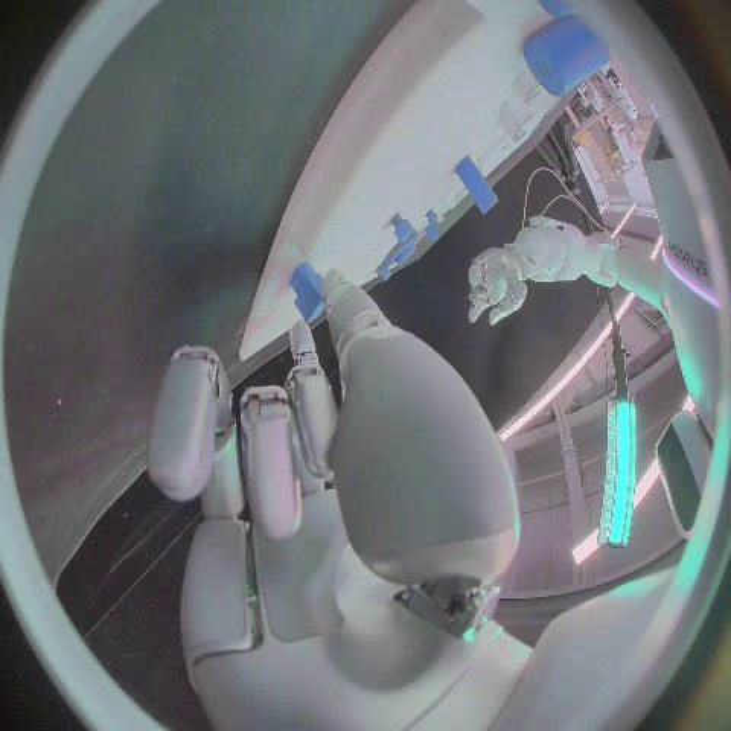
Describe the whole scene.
A pale robotic hand fills the foreground, seen through a round, wide-angle view. Beyond it is a white table with several blue objects on it, and another robotic hand reaches in from the right. Glowing light strips and a busy work area show in the background.
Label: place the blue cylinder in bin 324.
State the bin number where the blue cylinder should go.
Bin 324
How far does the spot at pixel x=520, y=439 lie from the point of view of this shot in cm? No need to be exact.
223 cm
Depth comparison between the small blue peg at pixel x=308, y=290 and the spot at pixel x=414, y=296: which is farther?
The spot at pixel x=414, y=296
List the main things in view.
Robot hands, a white table, blue objects, light strips
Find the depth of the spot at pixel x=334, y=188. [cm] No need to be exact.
6 cm
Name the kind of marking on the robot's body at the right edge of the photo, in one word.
Lettering
